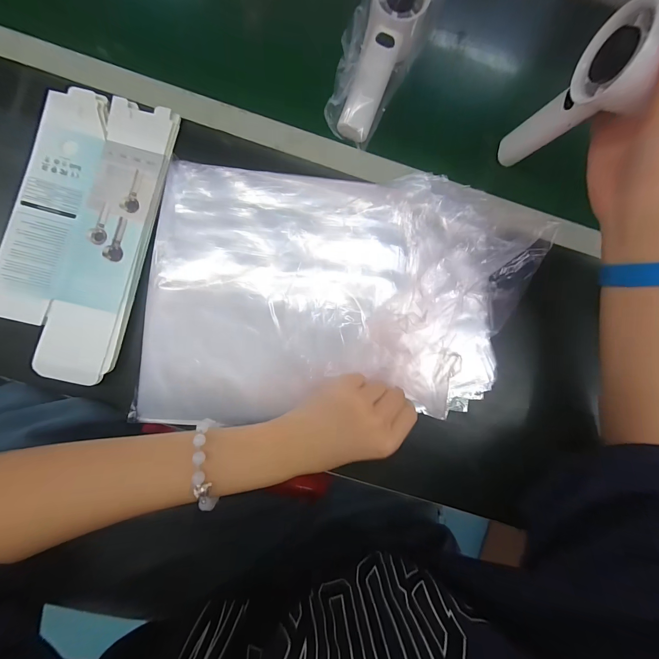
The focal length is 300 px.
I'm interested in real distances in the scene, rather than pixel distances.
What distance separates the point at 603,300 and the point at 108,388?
1.576 feet

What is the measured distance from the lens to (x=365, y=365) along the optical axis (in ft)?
0.920

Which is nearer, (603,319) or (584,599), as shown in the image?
(584,599)

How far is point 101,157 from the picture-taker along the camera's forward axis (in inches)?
11.48

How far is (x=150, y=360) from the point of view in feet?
0.930

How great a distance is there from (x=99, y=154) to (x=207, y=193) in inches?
4.27

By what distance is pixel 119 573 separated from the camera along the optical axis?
0.249 meters

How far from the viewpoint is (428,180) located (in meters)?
0.318

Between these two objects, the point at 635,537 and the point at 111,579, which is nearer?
the point at 635,537

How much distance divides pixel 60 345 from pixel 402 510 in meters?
0.469

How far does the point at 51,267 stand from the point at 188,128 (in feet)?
0.639

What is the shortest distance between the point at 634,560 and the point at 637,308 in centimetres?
19.0

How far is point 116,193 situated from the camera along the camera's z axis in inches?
11.48

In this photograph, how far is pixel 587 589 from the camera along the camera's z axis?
0.188 metres

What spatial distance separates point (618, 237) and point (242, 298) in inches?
12.95

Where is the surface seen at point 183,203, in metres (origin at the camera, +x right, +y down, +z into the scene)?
(-0.145, -0.125, 0.295)

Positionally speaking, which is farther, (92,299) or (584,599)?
(92,299)

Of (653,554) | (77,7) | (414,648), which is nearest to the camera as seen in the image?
(653,554)

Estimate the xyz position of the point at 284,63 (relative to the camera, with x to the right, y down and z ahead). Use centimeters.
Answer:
(-6.3, -37.4, 41.8)

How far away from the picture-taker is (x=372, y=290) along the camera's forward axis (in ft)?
0.912

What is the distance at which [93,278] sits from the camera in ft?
0.938

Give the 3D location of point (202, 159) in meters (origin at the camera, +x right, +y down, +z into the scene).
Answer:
(-0.133, -0.178, 0.312)

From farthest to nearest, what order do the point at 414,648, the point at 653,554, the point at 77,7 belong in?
the point at 77,7 > the point at 414,648 > the point at 653,554
